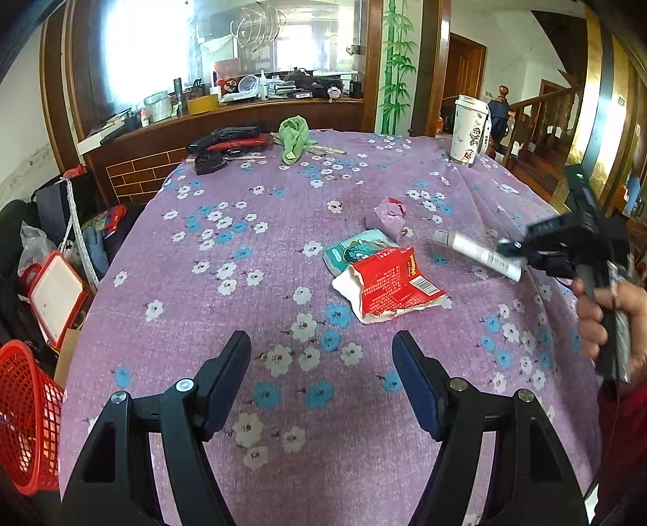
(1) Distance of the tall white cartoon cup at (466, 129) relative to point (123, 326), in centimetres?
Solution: 74.7
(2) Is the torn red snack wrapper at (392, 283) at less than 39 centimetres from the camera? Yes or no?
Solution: yes
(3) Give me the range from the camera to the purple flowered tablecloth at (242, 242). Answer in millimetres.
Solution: 292
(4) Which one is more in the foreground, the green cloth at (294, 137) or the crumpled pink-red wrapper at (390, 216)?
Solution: crumpled pink-red wrapper
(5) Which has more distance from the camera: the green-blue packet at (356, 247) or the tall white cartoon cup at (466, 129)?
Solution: tall white cartoon cup
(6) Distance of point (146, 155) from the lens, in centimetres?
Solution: 69.6
